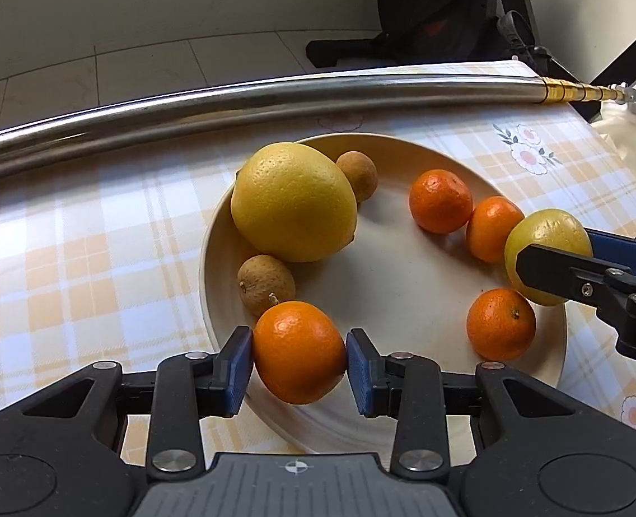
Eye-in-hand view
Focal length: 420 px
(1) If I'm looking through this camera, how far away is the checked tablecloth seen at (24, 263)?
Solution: 0.185 metres
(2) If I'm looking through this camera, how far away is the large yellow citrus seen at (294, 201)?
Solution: 0.181 metres
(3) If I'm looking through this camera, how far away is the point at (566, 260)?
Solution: 0.152 metres
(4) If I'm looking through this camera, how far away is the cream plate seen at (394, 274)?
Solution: 0.227 metres
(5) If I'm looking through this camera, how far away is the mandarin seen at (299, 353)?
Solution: 0.133 metres
